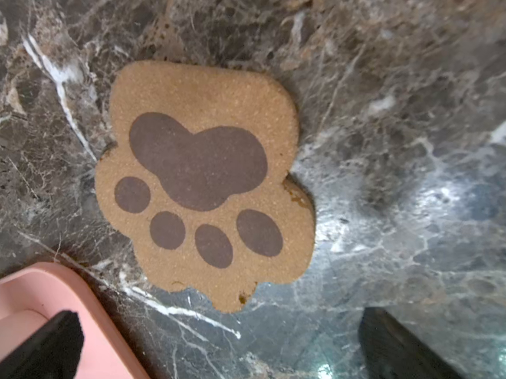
Q1. After a 80 mm push forward along its pointing axis, is the end effector still shy of the paw coaster @ (202, 184)?
A: No B: Yes
A1. A

Q2. Self-check: in my camera frame, up or down to aim at the paw coaster @ (202, 184)?
A: down B: up
A2. B

